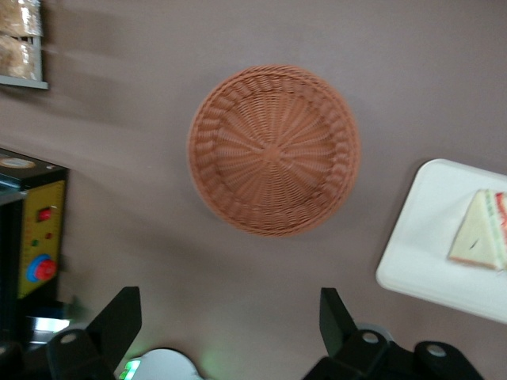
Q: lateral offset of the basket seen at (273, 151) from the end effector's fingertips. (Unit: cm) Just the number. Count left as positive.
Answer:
-5
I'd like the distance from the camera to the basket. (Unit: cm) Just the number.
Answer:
57
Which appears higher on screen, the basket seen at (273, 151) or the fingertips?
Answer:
the basket seen at (273, 151)
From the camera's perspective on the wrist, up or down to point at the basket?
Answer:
up
